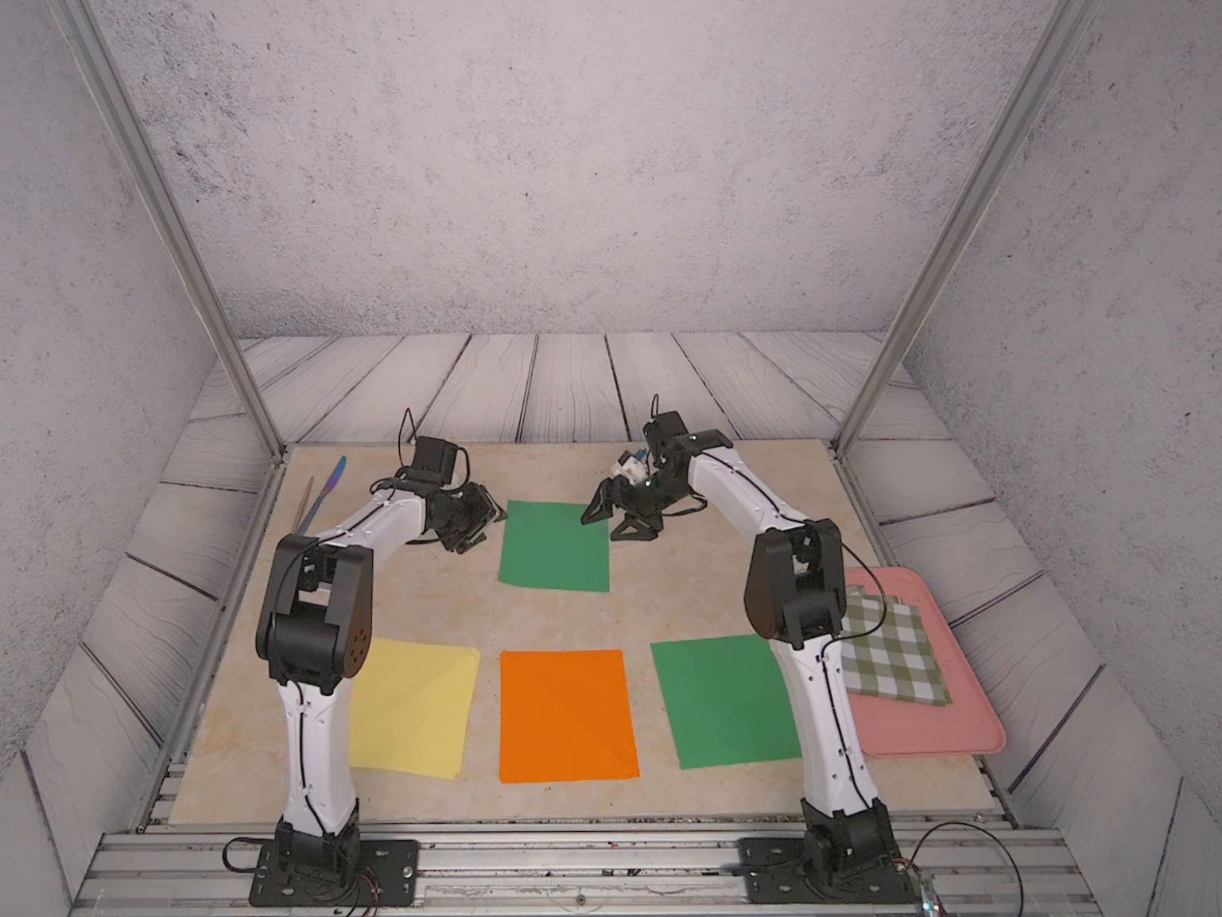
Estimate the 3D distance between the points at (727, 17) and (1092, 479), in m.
0.715
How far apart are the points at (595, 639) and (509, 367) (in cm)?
52.1
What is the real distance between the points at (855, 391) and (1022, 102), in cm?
50.1
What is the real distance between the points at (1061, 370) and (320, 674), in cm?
95.2
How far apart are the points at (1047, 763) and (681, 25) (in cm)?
105.8
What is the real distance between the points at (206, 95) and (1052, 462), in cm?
120.7
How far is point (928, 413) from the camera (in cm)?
101.1
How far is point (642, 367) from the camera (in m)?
1.136
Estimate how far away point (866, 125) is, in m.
0.827
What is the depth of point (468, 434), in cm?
126.0
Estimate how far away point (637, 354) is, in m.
1.115
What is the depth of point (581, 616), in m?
0.990
